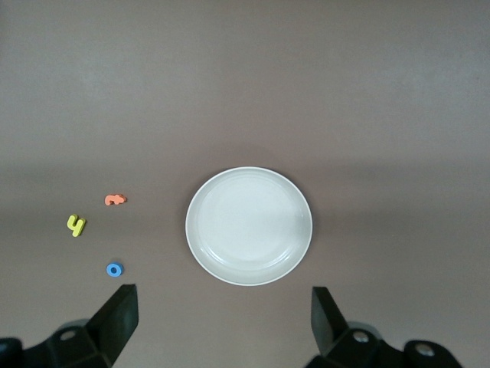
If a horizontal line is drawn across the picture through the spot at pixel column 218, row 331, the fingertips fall above it.
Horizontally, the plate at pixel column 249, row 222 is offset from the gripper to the right.
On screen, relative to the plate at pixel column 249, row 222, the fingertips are lower.
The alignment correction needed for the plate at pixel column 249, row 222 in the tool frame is 1.7 centimeters to the right and 3.8 centimeters down.
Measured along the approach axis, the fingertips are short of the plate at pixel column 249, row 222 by 31.7 centimeters.
